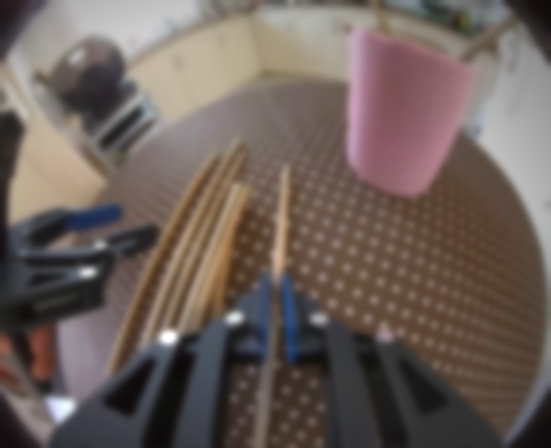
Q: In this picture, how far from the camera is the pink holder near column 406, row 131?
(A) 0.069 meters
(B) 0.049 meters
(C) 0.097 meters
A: C
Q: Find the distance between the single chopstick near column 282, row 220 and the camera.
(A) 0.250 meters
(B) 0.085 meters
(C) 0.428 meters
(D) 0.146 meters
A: D
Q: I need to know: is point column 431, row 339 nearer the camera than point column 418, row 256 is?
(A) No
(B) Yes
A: B
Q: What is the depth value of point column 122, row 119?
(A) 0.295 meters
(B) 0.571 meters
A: B
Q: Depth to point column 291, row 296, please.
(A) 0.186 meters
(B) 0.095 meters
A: B
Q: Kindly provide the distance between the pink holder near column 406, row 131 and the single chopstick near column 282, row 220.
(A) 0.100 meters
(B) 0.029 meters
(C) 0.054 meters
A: A
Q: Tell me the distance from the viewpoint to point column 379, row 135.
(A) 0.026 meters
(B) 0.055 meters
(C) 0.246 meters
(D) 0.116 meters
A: D
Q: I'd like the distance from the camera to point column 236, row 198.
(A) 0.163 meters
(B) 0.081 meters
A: A
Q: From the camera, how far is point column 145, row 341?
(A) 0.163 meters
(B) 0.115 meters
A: B
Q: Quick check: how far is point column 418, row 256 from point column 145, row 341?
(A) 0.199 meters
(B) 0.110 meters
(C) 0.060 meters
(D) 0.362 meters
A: A
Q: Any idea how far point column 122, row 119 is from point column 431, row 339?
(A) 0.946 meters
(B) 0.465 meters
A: A
